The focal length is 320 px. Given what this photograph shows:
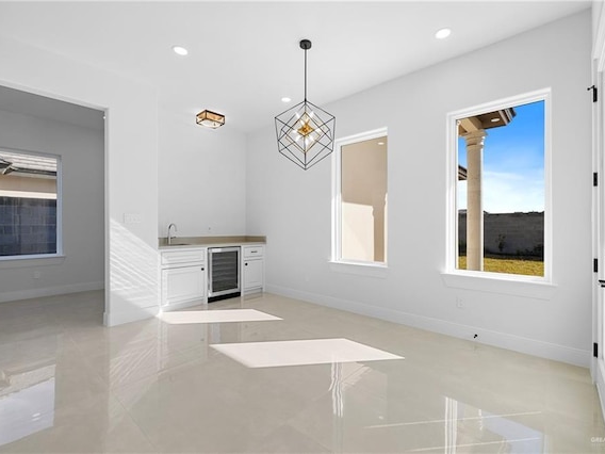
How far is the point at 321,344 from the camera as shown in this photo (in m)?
3.19

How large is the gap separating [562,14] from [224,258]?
4.88 m

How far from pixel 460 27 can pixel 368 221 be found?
2.39m

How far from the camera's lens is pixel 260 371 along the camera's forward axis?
2.60 metres

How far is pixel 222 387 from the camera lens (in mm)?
2347

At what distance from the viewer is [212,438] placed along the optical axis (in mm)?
1770

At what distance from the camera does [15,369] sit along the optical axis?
105 inches

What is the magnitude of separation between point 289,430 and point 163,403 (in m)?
0.89

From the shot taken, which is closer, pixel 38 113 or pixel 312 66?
pixel 312 66

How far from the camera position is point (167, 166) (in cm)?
524

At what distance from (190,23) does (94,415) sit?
3.10m

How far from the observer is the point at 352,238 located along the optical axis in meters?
4.63

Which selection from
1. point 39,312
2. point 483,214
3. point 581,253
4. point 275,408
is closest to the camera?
point 275,408

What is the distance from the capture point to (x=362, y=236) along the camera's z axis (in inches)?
176

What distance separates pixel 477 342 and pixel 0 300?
6.63 m

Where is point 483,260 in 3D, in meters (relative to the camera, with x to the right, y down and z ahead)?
(1.89, 0.35, 3.28)

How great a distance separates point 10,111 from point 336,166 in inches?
203

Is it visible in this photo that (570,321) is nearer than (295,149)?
Yes

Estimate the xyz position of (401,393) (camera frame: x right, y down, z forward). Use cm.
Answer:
(69, 116, 221)

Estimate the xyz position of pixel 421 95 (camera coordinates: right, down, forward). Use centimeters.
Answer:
(136, -150, 361)

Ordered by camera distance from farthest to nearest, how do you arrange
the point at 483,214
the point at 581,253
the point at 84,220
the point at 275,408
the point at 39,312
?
the point at 84,220
the point at 39,312
the point at 483,214
the point at 581,253
the point at 275,408

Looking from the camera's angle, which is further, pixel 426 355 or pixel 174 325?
pixel 174 325

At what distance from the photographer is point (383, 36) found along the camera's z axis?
9.85 feet
